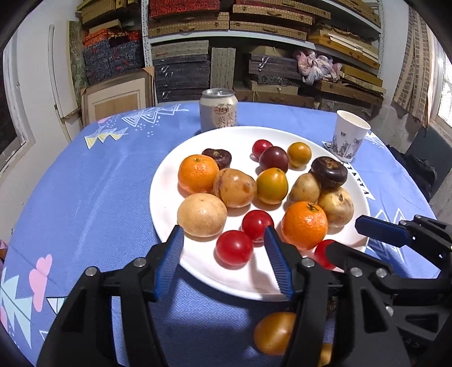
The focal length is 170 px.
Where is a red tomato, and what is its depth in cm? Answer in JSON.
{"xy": [234, 246], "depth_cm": 12.7}
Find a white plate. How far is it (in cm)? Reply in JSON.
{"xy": [251, 282], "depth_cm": 12.5}
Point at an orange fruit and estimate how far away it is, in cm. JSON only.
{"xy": [198, 170], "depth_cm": 18.0}
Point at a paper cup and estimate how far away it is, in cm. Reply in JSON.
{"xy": [350, 130], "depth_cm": 22.8}
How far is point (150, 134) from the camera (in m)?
0.331
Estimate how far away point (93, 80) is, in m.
0.929
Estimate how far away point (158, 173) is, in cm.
18.6
